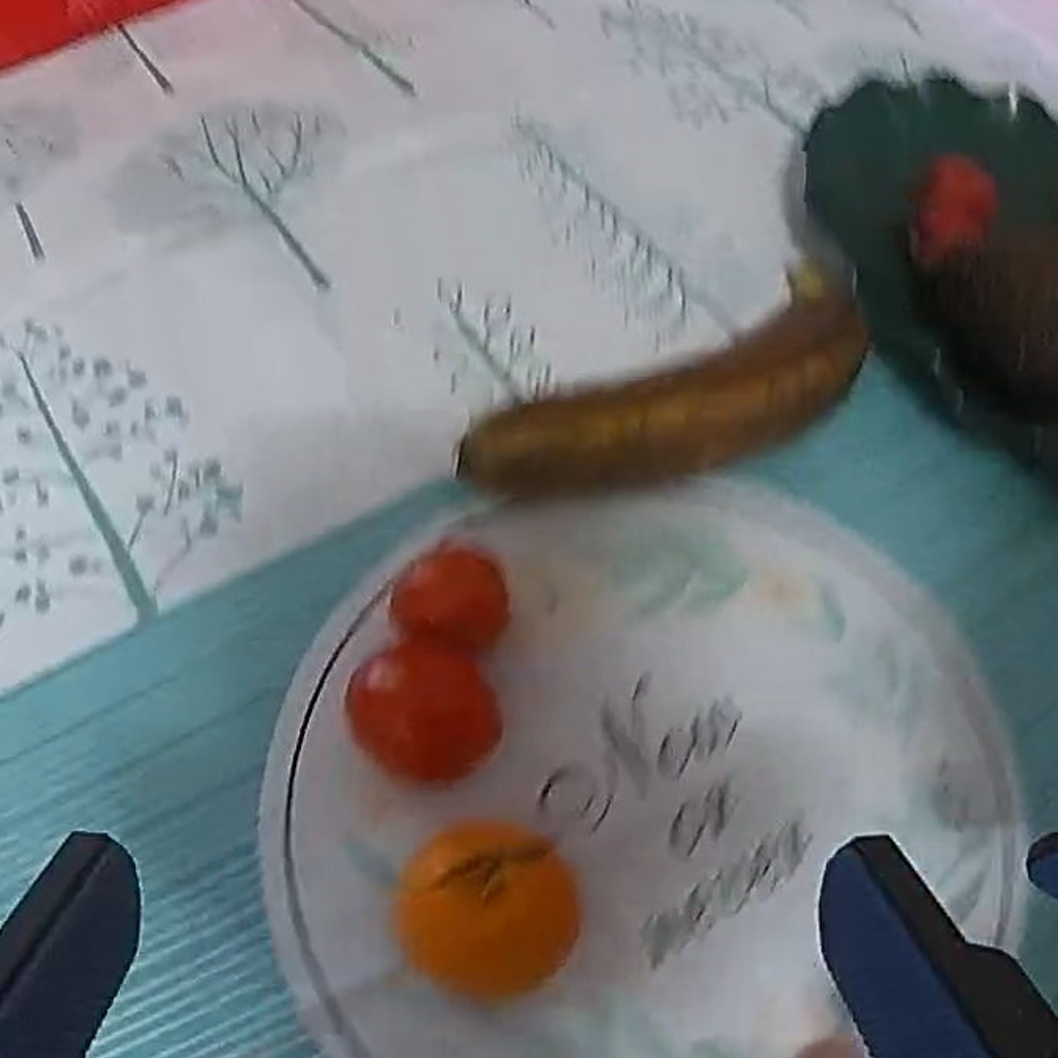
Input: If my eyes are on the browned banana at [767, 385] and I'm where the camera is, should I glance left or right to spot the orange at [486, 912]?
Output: left
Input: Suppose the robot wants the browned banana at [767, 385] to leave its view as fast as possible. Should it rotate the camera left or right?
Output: left
